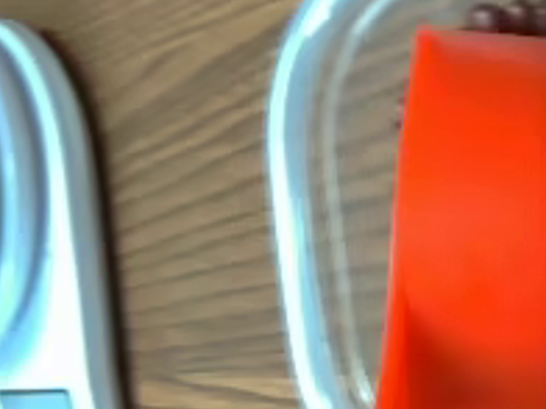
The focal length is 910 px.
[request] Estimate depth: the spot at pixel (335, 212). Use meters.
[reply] 0.184 meters.
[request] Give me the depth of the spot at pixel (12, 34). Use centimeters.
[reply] 38.6 centimeters.
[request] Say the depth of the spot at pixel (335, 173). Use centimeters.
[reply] 18.5 centimeters.
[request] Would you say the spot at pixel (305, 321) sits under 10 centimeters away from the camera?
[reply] No.
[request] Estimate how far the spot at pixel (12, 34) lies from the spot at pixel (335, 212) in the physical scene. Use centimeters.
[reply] 24.4 centimeters.
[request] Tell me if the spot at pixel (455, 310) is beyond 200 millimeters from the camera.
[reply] No.
